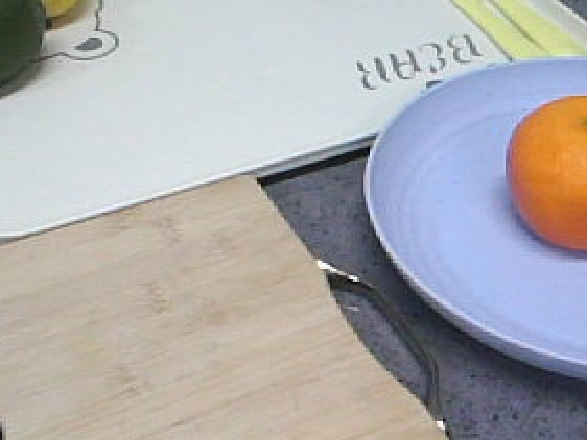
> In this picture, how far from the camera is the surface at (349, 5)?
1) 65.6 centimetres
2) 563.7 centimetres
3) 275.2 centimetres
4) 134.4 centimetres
1) 65.6 centimetres
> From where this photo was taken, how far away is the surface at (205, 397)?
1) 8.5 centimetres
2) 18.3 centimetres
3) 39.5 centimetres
3) 39.5 centimetres
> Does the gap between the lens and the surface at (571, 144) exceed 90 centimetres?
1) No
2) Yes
1) No
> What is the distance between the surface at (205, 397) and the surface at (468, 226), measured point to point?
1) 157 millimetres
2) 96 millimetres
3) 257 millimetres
1) 157 millimetres
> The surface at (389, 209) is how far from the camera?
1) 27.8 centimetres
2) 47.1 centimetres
2) 47.1 centimetres
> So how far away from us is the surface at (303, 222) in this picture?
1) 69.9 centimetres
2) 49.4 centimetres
2) 49.4 centimetres
